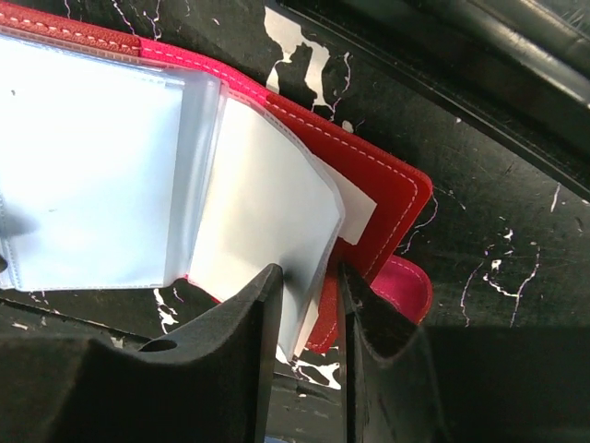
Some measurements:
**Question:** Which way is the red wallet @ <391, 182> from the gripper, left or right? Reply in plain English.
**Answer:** Horizontally, the red wallet @ <391, 182> is offset from the gripper to the right.

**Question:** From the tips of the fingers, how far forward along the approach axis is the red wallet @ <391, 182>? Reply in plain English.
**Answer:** Looking down the gripper's axis, the fingertips are behind the red wallet @ <391, 182> by 0.4 inches.

